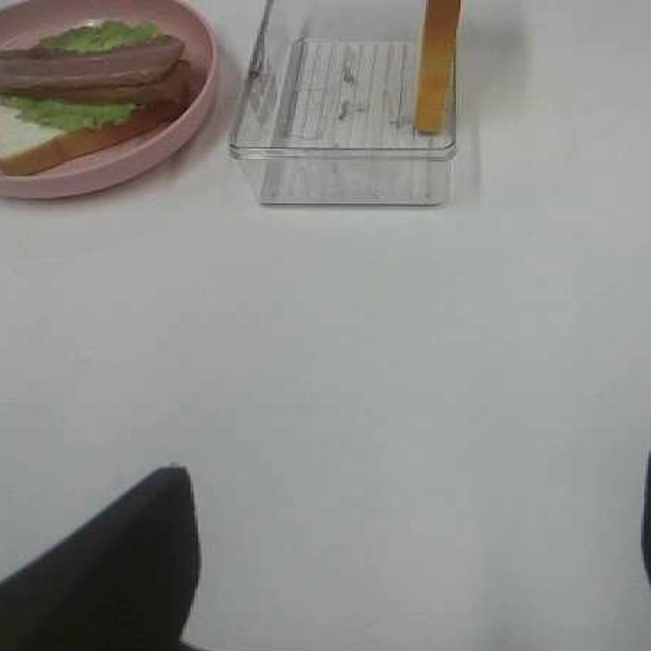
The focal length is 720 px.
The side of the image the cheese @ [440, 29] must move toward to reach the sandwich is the left.
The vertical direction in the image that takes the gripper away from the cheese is down.
